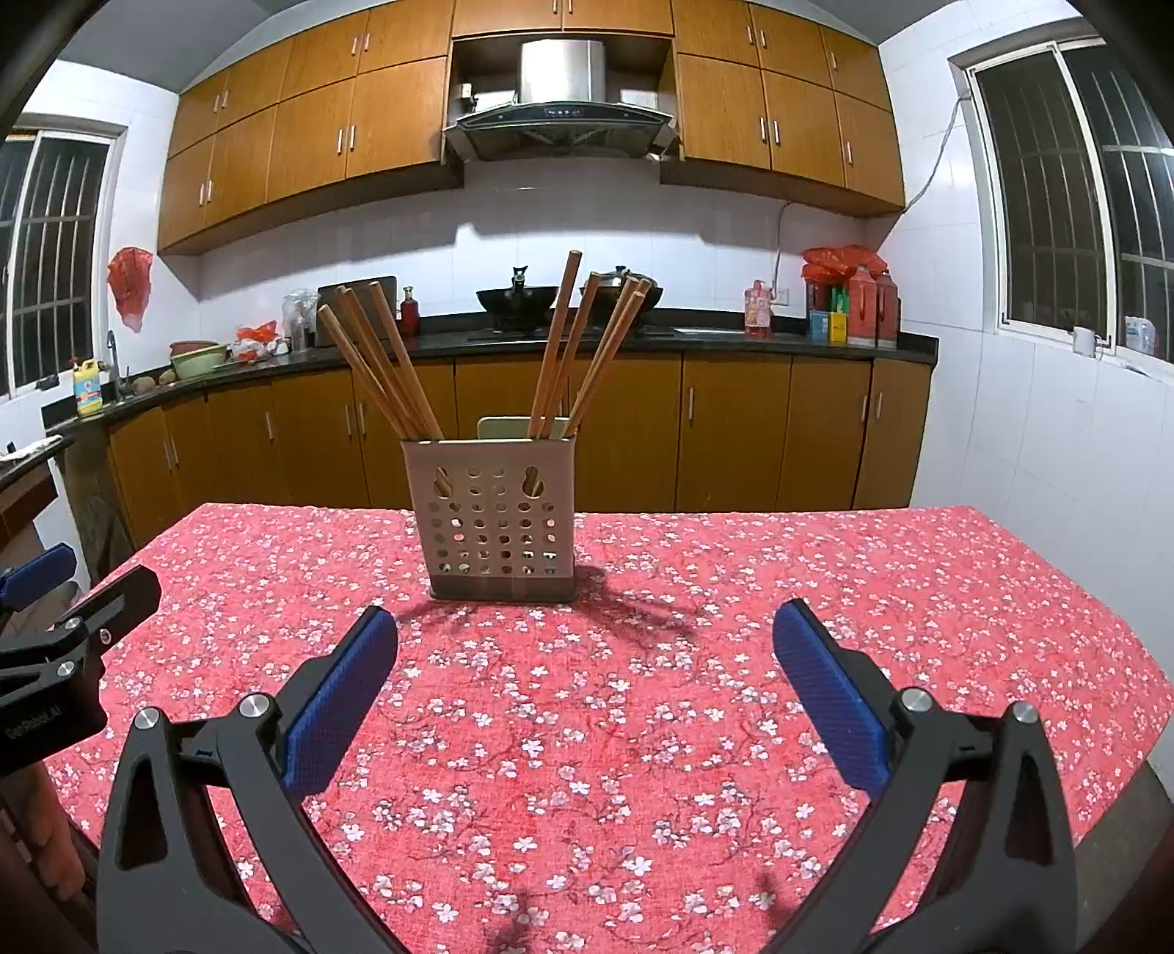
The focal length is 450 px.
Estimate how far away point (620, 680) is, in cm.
28.7
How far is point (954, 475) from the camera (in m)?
1.411
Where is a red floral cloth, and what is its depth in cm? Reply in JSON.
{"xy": [601, 773], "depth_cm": 21.6}
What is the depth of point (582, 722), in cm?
25.3
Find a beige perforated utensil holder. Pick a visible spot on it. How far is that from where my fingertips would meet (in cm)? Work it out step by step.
Where the fingertips would meet: pixel (590, 601), depth ≈ 12.9 cm
Beige perforated utensil holder: pixel (491, 501), depth ≈ 34.1 cm
Ahead = object depth - fingertip depth = 34.1 - 12.9 = 21.2 cm
Right of the fingertips ≈ -7.4 cm
Down from the fingertips ≈ -1.7 cm
Distance = √(ahead² + right² + down²) = √(21.2² + (-7.4)² + (-1.7)²) = 22.5 cm
